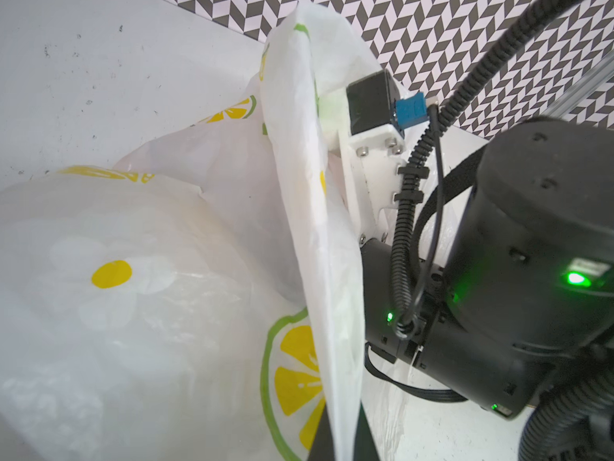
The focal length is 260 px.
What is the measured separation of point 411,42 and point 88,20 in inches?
19.87

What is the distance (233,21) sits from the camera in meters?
0.479

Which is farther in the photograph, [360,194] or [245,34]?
[245,34]

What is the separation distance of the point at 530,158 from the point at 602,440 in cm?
10.9

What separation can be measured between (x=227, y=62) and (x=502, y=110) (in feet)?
2.159

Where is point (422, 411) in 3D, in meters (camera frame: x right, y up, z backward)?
(0.121, -0.178, -0.261)

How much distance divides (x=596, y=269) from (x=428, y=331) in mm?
74

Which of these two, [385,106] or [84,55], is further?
[84,55]

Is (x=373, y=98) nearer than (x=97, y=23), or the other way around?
(x=373, y=98)

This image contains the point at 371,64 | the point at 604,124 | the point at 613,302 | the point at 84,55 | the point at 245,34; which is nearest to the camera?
the point at 613,302

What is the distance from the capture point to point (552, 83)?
1.983 ft

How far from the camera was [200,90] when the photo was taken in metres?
0.372

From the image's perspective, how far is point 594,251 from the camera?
6.4 centimetres

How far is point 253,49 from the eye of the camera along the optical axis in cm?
46.8

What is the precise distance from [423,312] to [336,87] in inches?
5.54

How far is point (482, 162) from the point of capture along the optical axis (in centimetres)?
8.6

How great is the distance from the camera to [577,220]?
0.065 meters

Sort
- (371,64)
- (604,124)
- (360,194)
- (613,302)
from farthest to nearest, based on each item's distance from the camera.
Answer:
(604,124) > (371,64) > (360,194) > (613,302)

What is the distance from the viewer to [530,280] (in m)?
0.078

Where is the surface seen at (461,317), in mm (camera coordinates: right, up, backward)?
(67, -35, -108)

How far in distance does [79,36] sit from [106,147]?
0.154 metres

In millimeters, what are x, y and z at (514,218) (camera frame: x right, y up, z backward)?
(62, 3, -75)

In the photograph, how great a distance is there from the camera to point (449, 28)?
1.666ft
